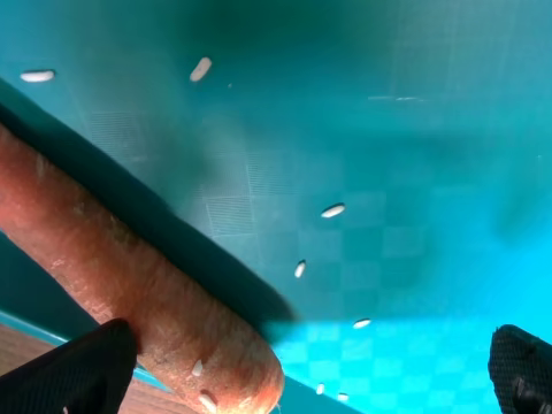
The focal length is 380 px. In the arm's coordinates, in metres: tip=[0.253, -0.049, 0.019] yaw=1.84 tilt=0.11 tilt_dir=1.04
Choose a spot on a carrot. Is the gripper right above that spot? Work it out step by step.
Carrot: pixel (204, 352)
Spot straight below the gripper: (304, 268)
Error right in the picture ~ -0.030 m
Error up in the picture ~ -0.011 m
Picture right, in the arm's axes = (cos(yaw), sin(yaw)) = (cos(1.84), sin(1.84)) = (-0.266, 0.964)
Picture up, in the arm's axes = (-sin(yaw), cos(yaw)) = (-0.964, -0.266)
Move = error right * picture right + error up * picture up = -0.030 * (-0.266, 0.964) + (-0.011) * (-0.964, -0.266) = (0.019, -0.026) m
New position = tip + move = (0.253, -0.049) + (0.019, -0.026) = (0.272, -0.075) m
Length of the move = sqrt(0.019**2 + (-0.026)**2) = 0.032 m
Lined up (within 0.02 m)? 0.032 >= 0.02, so no
